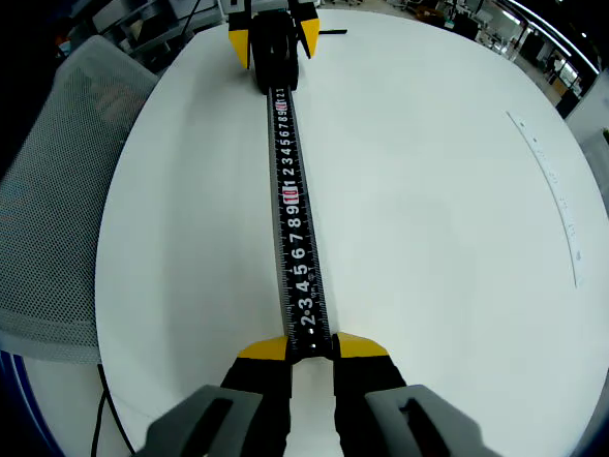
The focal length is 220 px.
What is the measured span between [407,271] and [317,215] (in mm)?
74

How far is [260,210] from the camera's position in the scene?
0.155 m

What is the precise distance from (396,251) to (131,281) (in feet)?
0.699

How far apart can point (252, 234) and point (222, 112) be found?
0.476ft

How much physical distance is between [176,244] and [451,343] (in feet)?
0.718

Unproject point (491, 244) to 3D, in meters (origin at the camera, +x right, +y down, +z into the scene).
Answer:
(0.160, 0.013, 0.136)

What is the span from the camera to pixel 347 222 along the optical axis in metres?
0.148

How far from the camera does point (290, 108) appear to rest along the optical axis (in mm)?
176

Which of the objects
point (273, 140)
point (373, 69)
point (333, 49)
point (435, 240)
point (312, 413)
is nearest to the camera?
point (312, 413)

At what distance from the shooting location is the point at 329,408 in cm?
10.6

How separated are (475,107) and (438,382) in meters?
0.330

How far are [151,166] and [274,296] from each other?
18.1cm

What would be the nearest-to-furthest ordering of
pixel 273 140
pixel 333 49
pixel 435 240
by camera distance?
pixel 435 240
pixel 273 140
pixel 333 49

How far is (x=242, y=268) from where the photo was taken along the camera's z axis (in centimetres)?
14.1

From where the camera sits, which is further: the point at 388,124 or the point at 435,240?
the point at 388,124

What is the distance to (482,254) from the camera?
0.440ft

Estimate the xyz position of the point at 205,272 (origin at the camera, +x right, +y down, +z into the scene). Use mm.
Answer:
(-70, 31, 141)

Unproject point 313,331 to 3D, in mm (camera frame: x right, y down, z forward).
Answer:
(5, 55, 109)

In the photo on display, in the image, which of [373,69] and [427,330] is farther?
[373,69]

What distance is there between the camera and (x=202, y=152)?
7.01 inches

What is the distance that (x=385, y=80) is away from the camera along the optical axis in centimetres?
20.9

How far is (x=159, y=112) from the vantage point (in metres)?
0.213

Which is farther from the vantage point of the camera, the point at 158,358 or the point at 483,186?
the point at 483,186
